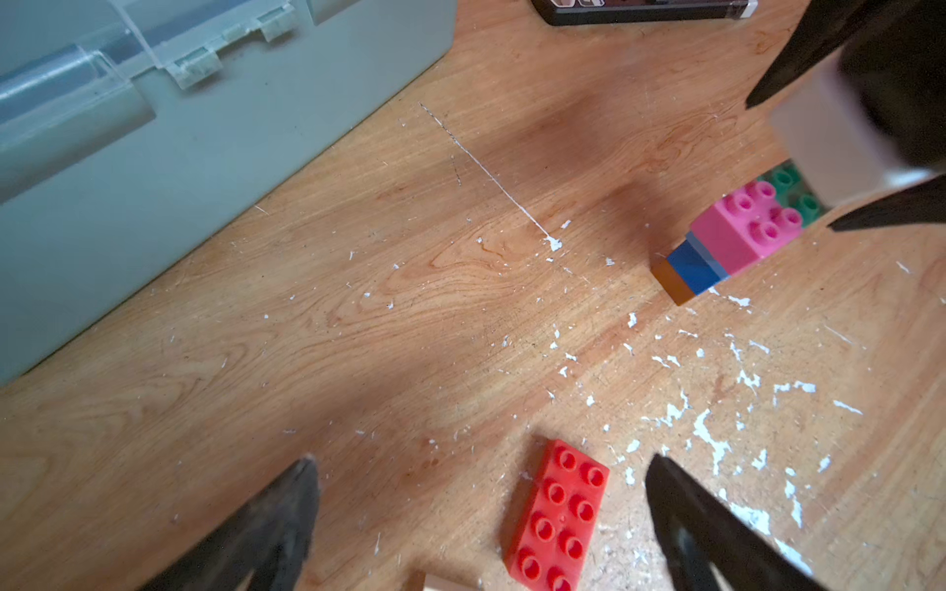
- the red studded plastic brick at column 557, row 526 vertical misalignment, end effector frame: 9cm down.
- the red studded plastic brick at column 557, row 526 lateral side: Right.
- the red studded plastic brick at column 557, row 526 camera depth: 17cm.
